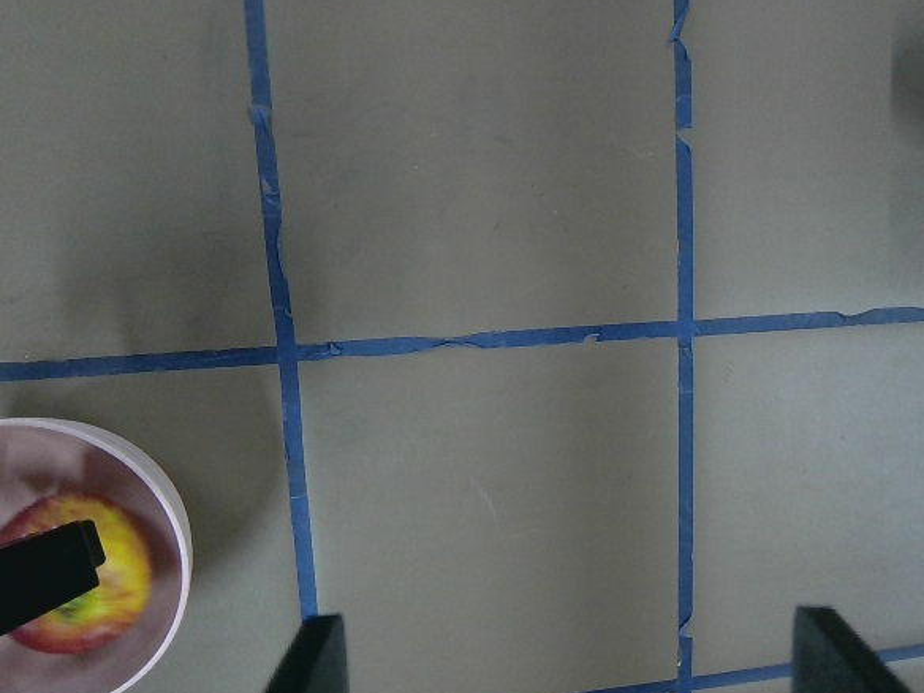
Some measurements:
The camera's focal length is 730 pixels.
<question>Is 9 inches more than the distance from the fingertips to the bowl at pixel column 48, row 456?</question>
<answer>Nope.</answer>
<question>What direction, left or right, puts the gripper in line with the apple?</question>
<answer>Left.</answer>
